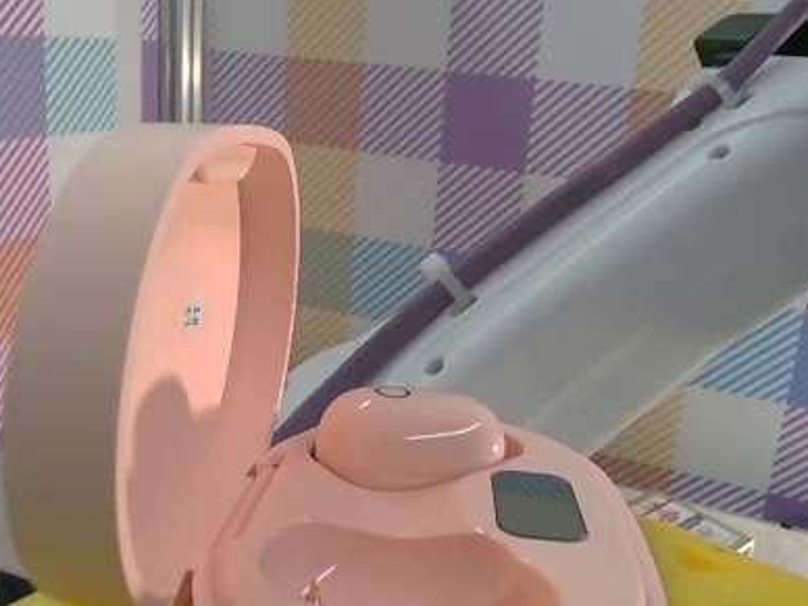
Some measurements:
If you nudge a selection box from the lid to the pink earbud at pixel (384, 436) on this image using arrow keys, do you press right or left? right
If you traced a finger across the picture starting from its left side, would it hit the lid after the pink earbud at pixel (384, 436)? no
